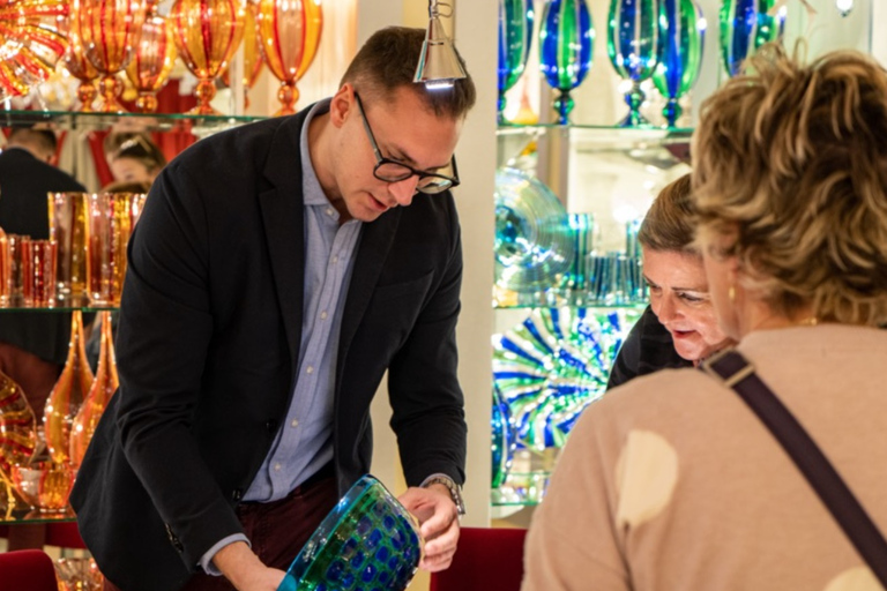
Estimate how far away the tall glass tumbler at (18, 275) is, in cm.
258.0
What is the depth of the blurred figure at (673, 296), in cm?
195.4
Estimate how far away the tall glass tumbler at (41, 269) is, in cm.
258.8
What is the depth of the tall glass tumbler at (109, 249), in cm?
260.4
